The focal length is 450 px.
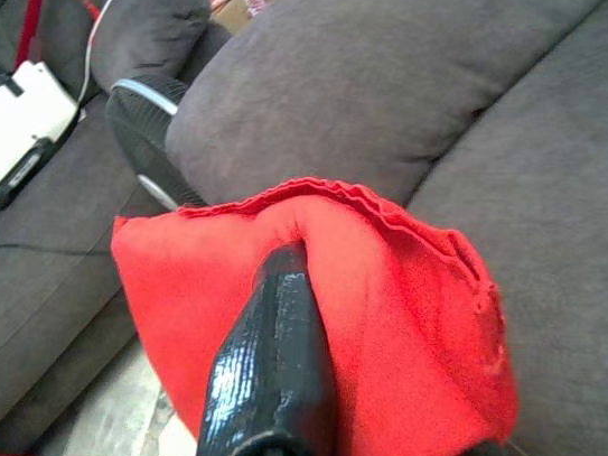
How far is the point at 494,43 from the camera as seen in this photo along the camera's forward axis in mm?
392

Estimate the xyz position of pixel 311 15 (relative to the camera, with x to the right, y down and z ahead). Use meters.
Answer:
(0.007, -0.195, 0.410)

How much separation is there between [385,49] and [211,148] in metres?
0.174

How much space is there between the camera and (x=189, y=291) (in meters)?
0.131

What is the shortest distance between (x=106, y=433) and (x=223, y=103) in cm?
96.9

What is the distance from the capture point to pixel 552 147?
0.337m

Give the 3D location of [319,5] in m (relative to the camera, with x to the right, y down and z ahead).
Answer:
(0.014, -0.205, 0.412)

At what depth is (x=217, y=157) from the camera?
399 mm

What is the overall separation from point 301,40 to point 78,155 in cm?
71.2

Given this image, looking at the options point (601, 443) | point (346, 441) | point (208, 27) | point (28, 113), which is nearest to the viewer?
point (346, 441)

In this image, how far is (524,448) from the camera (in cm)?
29.4

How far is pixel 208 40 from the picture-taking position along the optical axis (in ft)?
2.857

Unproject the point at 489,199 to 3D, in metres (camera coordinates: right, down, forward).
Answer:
(0.140, -0.021, 0.345)

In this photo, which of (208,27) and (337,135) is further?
(208,27)

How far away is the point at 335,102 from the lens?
1.235 ft

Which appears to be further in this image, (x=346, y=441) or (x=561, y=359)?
(x=561, y=359)

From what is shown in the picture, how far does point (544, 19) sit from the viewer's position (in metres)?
0.402

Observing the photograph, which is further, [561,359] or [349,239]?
[561,359]

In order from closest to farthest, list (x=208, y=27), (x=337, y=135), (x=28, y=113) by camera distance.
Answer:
(x=337, y=135) < (x=208, y=27) < (x=28, y=113)

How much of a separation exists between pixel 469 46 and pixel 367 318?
0.388 meters

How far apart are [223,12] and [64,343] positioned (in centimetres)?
82.5

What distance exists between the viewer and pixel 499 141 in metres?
0.371

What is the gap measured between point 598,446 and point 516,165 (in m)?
0.190
